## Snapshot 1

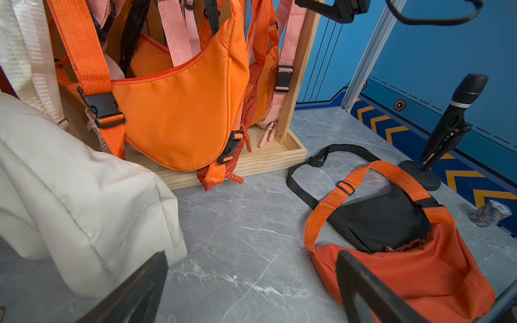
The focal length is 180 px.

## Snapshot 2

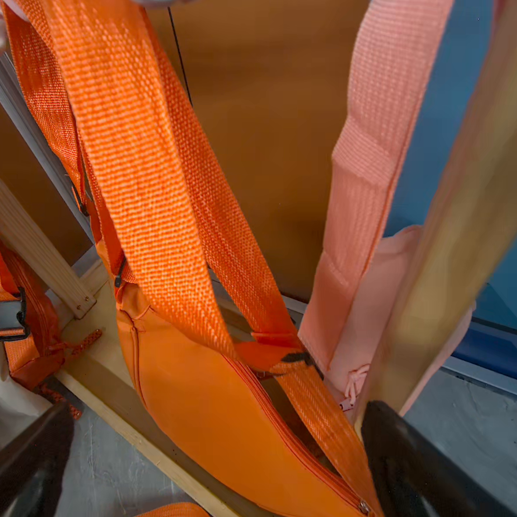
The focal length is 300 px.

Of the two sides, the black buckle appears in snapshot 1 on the left.
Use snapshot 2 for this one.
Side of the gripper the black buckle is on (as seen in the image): left
